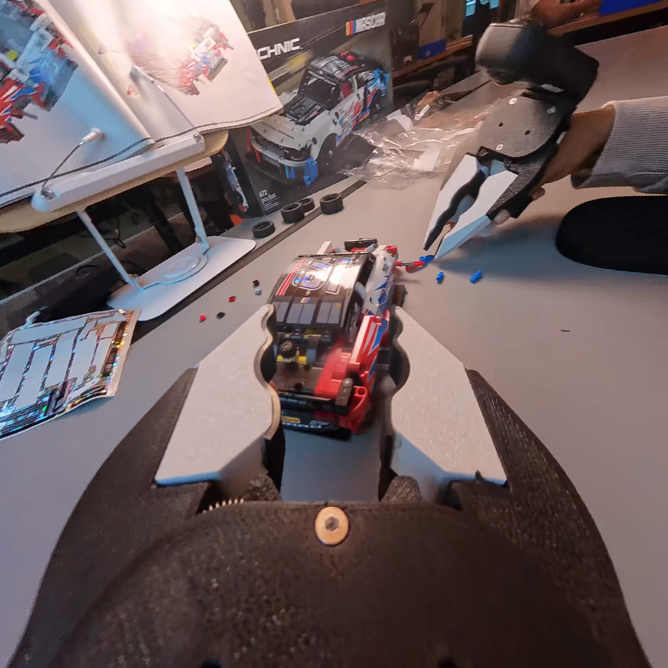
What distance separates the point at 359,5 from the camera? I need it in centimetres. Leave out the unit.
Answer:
50.7
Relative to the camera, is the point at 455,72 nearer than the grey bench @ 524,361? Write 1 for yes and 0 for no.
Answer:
0
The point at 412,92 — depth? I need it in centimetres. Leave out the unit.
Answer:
88.0
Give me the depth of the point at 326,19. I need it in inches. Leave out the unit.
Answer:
19.3
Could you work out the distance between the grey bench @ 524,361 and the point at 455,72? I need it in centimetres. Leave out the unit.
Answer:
394.4
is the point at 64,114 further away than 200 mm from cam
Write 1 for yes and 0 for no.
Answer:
1
